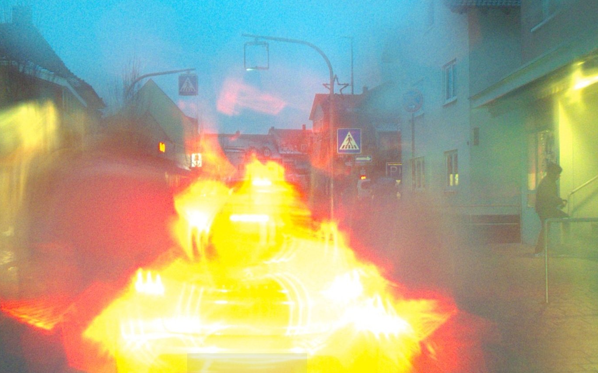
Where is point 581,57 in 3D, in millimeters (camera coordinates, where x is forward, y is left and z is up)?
(11231, -4384, 1917)

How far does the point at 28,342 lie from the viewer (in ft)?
23.0

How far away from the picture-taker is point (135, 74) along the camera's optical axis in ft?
108

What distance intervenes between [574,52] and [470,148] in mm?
10314

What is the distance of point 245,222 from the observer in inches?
182

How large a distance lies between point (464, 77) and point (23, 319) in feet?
55.4

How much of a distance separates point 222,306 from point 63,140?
3194 cm

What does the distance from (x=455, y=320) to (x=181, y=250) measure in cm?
444

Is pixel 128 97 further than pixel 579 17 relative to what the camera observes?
Yes

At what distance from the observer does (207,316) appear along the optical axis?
422 cm

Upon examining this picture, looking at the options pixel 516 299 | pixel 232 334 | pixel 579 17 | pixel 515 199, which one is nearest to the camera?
pixel 232 334

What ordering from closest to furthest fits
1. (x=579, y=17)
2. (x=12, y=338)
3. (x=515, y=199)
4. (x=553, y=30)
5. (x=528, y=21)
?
(x=12, y=338)
(x=579, y=17)
(x=553, y=30)
(x=528, y=21)
(x=515, y=199)

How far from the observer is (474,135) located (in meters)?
21.5

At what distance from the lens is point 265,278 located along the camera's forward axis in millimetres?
4265

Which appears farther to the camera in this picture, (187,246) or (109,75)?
(109,75)

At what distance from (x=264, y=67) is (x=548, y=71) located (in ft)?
36.4

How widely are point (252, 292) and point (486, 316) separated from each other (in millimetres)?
4632

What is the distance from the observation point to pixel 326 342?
13.8 ft

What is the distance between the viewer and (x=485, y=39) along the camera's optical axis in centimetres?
2157

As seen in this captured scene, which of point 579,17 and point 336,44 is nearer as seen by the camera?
point 579,17

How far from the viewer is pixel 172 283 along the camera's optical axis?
4.30 meters

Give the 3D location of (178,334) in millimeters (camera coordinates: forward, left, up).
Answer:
(4288, 732, -860)

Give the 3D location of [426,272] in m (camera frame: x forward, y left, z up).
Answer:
(12.14, -2.15, -1.38)
